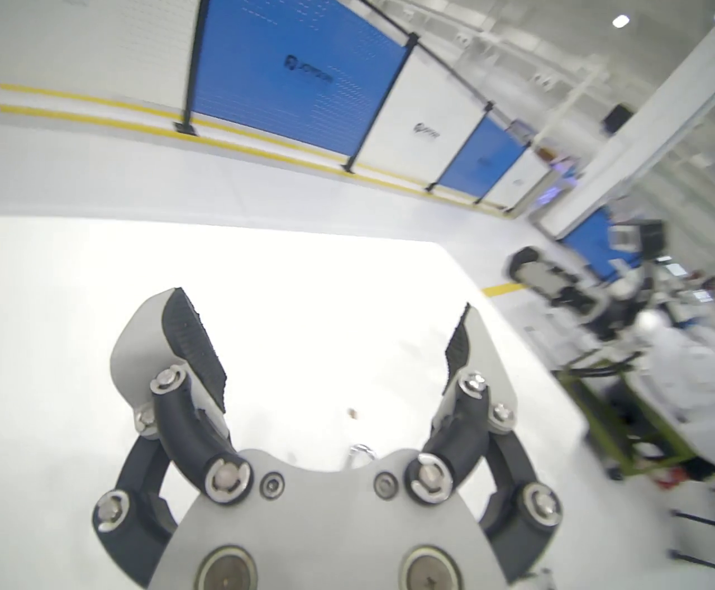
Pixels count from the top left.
<question>how much deeper in the frame is pixel (559, 52) than pixel (425, 199)
A rough figure will do. Tell me briefly.</question>
<answer>by 4ft</answer>
<question>how much deeper in the frame is pixel (463, 95) than pixel (312, 167)
A rough figure will do. Tell me briefly.</question>
<answer>by 1ft</answer>
<question>how much deeper in the frame is pixel (94, 207) than pixel (251, 278)
A rough figure will do. Tell me briefly.</question>
<answer>by 2ft</answer>
